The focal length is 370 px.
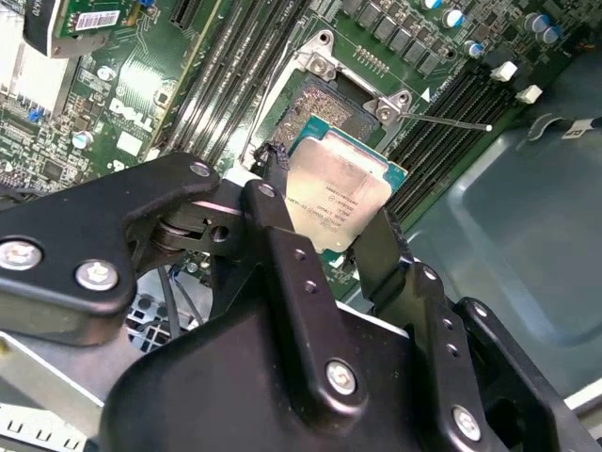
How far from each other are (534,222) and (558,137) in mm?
51

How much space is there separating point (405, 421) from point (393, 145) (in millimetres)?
184

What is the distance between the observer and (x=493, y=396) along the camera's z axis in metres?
0.10

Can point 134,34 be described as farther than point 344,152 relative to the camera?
Yes

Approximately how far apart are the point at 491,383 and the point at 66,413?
0.330ft

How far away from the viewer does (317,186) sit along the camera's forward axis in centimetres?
14.9

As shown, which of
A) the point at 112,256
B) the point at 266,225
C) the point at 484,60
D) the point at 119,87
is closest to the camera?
the point at 112,256

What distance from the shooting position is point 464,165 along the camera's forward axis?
235 mm

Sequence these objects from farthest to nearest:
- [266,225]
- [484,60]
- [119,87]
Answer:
[119,87] → [484,60] → [266,225]

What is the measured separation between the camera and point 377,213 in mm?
156

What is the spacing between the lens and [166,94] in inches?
8.49

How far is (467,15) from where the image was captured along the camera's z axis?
192 millimetres

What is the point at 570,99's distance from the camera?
0.632ft

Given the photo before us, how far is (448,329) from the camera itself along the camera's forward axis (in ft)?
0.31

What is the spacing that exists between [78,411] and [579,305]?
0.533 feet

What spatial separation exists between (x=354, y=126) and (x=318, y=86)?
3.2 centimetres

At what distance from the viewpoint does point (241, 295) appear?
3.68 inches

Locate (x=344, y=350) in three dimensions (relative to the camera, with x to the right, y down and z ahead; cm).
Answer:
(0.8, 2.4, 6.9)

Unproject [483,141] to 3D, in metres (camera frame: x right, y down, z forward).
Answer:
(0.112, -0.050, 0.227)

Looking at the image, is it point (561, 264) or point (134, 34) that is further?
point (134, 34)

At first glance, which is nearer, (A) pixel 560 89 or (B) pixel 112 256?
(B) pixel 112 256

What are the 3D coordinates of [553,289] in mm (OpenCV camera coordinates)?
(104, 27, 151)

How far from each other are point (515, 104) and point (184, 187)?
0.19 m
